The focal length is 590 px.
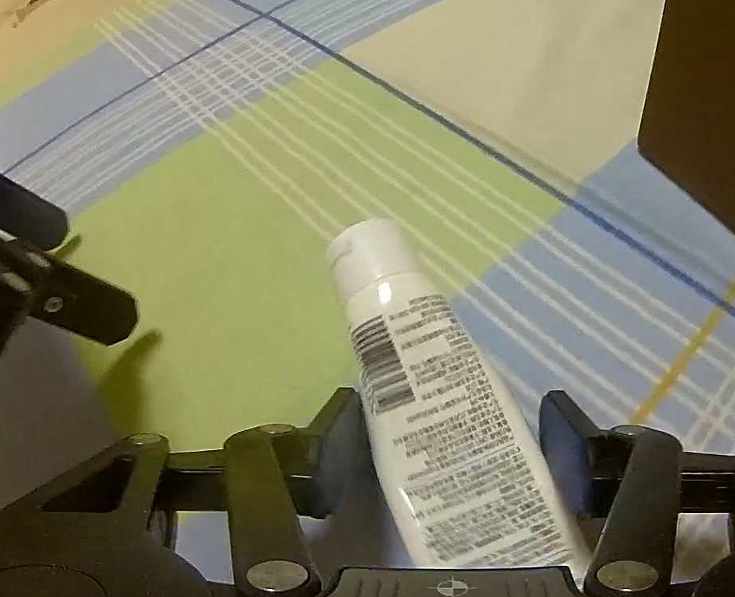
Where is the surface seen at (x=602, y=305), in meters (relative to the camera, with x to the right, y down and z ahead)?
(0.076, 0.003, 0.183)

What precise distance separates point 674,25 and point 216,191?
0.608 ft

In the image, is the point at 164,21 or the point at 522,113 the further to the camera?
the point at 164,21

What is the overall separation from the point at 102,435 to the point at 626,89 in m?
0.257

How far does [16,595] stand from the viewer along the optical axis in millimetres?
51

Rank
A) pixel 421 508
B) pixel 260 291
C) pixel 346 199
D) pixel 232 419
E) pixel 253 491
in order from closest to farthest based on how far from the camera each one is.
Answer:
1. pixel 253 491
2. pixel 421 508
3. pixel 232 419
4. pixel 260 291
5. pixel 346 199

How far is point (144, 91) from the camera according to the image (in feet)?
0.965

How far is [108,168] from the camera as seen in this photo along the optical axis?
26.0cm

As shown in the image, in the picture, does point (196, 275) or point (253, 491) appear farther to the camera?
point (196, 275)

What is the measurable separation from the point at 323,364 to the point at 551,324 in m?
0.073

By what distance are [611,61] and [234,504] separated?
0.266m

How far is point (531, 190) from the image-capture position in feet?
0.708

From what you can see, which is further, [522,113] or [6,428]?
[522,113]

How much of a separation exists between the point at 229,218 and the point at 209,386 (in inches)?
2.86

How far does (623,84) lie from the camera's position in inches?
9.64

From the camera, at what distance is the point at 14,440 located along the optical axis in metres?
0.184

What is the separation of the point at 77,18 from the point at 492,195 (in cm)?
117.3

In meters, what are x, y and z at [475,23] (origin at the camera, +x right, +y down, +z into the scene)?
(0.054, -0.145, 0.288)

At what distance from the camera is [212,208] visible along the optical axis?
23.3 centimetres

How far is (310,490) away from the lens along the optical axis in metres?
0.096

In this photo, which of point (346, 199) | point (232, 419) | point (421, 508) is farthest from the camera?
point (346, 199)

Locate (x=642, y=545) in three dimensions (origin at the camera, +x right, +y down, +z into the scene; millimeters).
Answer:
(32, 30, 61)

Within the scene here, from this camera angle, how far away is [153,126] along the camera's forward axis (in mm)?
273
